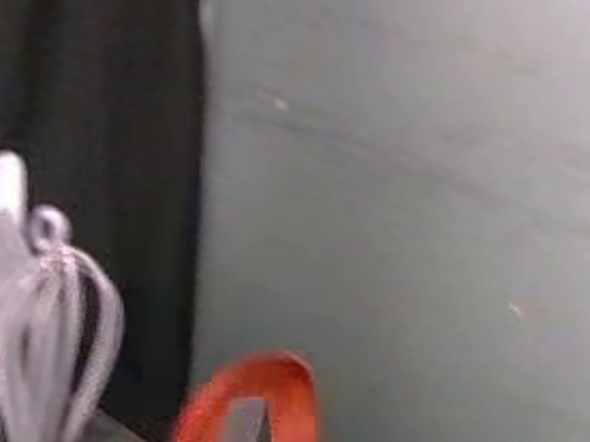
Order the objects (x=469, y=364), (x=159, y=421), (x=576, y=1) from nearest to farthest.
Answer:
(x=159, y=421), (x=576, y=1), (x=469, y=364)

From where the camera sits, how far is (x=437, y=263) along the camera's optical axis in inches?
34.53

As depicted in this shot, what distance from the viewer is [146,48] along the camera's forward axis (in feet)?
3.210

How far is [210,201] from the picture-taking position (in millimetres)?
1071

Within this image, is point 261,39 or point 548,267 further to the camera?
point 261,39

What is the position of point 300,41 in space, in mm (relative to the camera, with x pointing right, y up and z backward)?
(6, 201, -929)

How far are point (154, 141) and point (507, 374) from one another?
48.1 centimetres

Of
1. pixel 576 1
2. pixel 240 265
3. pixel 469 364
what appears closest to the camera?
pixel 576 1

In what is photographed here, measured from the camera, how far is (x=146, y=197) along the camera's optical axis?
3.403ft

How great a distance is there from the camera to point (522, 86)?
0.774 metres

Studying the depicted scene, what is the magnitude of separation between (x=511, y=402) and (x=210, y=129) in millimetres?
476

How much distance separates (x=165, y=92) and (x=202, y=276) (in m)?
0.248

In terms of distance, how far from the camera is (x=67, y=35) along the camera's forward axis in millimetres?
945

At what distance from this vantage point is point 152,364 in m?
1.113

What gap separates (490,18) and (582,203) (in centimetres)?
19.6

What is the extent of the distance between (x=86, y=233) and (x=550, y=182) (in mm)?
569

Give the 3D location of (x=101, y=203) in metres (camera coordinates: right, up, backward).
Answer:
(-0.231, 0.023, -1.049)

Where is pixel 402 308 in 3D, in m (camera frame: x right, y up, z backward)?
(0.117, -0.093, -0.917)

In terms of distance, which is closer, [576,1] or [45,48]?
[576,1]

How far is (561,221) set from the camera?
780 mm

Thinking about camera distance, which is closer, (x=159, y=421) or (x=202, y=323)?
(x=159, y=421)

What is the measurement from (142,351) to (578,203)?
1.935ft

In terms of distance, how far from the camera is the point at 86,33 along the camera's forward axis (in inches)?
37.49
